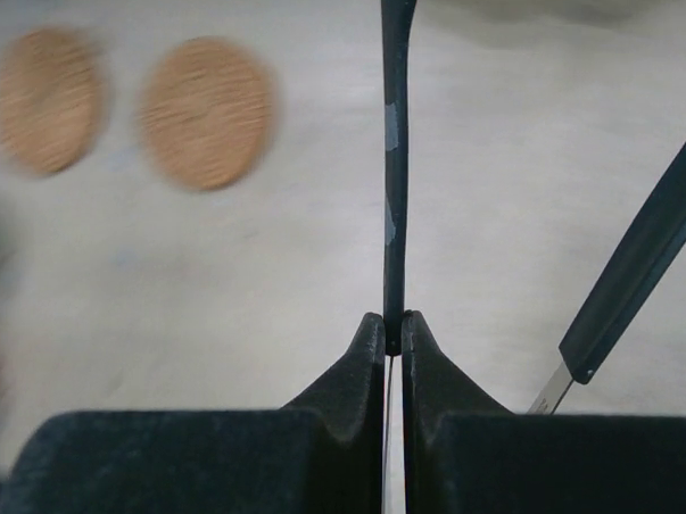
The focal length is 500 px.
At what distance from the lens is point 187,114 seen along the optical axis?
33.1 centimetres

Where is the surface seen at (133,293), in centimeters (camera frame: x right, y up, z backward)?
(-13.9, -2.5, -34.9)

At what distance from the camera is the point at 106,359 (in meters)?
0.36

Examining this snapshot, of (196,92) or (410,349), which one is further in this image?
(196,92)

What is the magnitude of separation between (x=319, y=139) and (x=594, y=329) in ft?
0.69

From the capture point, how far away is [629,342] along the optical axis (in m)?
0.24

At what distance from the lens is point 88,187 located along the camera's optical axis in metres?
0.36

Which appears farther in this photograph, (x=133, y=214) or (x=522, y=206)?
(x=133, y=214)

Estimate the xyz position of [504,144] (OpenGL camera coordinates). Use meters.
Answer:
(0.089, 0.061, -0.265)

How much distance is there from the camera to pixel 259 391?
1.033 ft

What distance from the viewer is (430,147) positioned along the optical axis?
279mm

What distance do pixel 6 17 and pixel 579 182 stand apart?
41.6 cm

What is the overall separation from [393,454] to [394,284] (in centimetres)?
4.9

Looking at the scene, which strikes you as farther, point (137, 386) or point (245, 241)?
point (137, 386)

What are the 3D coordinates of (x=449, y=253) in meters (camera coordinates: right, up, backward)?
(0.061, 0.002, -0.274)

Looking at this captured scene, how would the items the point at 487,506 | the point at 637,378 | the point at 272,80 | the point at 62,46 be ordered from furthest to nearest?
the point at 62,46
the point at 272,80
the point at 637,378
the point at 487,506

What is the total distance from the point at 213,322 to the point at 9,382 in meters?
0.18

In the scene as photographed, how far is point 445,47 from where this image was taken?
277mm

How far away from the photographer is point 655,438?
0.101ft

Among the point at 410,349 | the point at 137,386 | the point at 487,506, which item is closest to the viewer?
the point at 487,506

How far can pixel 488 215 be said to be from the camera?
0.876 feet

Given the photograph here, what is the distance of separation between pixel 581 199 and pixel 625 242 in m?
0.13

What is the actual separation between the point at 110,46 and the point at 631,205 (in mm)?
348
